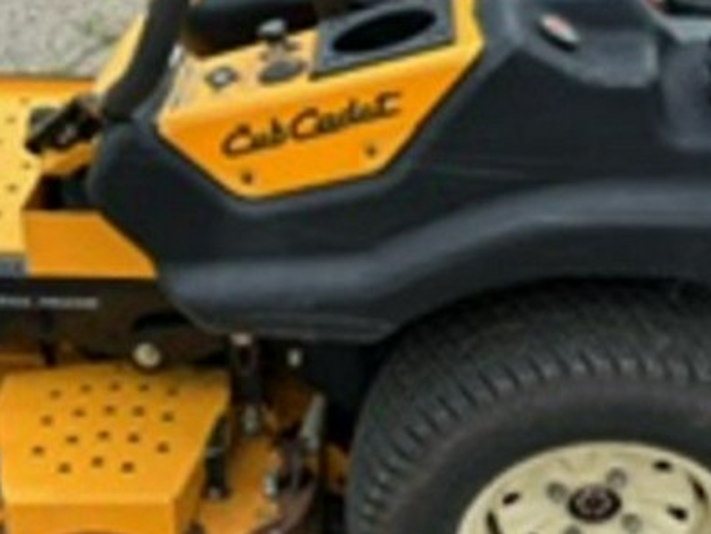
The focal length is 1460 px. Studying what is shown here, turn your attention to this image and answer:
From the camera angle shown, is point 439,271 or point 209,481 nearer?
point 439,271

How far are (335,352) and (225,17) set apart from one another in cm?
56

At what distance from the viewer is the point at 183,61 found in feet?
6.51

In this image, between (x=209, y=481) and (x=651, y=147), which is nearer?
(x=651, y=147)

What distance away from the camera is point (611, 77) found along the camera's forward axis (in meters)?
1.65

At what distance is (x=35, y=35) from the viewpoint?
13.6ft

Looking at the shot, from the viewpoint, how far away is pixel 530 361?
1.75 metres

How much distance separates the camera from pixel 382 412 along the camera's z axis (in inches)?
72.9

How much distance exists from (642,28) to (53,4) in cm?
299

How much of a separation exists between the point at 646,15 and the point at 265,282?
550 millimetres

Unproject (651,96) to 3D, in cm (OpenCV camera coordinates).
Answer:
(33, -19, 165)

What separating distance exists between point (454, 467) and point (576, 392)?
0.18 meters

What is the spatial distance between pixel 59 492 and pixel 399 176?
0.64 metres

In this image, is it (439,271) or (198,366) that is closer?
(439,271)

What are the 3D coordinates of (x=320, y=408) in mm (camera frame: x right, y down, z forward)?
(-49, 198, 2075)

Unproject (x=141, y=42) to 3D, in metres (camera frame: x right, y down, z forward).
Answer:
(-0.26, -0.27, 1.73)

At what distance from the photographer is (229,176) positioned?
1.76 meters

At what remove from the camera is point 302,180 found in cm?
174

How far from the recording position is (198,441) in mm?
2020

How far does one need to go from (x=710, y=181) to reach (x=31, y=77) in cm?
153

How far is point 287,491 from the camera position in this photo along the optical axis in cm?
204
